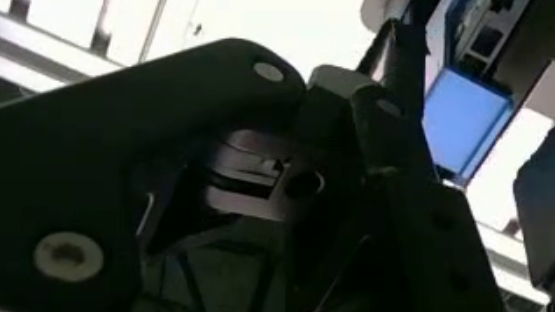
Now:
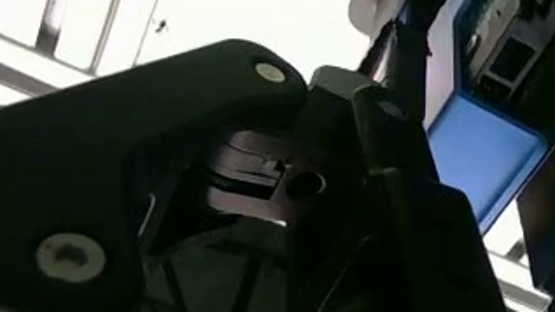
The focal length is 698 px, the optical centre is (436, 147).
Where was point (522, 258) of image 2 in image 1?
[517, 235]
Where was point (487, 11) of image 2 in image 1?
[470, 6]
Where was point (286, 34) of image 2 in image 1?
[306, 34]
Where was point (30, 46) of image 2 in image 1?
[84, 48]
